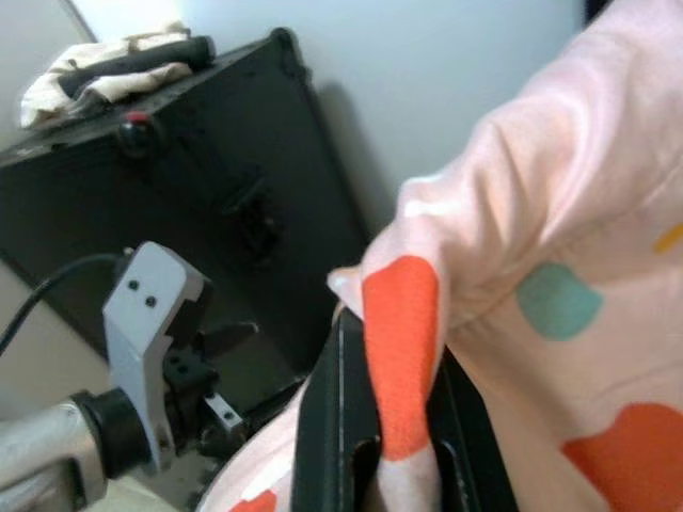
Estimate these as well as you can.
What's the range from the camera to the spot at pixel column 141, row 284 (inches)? approx. 8.3 inches
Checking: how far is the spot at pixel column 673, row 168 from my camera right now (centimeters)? approx. 11.3 centimeters
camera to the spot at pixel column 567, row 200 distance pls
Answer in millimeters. approx. 105 millimeters
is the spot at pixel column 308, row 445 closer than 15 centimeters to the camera yes
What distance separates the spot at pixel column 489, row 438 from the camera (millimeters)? approx. 66 millimeters
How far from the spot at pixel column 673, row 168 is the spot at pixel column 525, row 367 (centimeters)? approx. 6.5 centimeters
